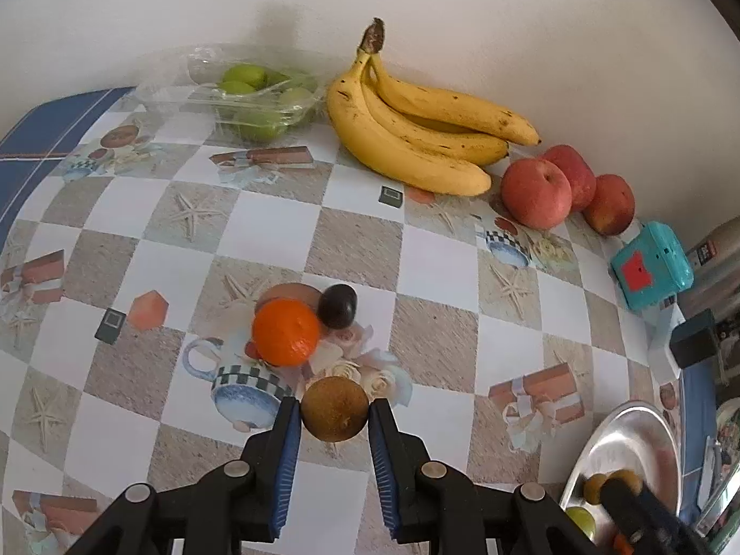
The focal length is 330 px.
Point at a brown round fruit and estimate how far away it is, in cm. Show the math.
Location: (335, 405)
Opposite edges: (334, 376), (334, 441)
Apparent span = 441 - 376 = 65 px
Actual span ≈ 2.4 cm
Distance from the camera = focal length · actual span / apparent span = 330 · 2.4 / 65 = 12.2 cm
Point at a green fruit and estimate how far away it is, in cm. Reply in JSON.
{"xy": [248, 73], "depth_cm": 28.3}
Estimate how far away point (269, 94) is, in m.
0.246
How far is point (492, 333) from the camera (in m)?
0.230
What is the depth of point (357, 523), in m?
0.172
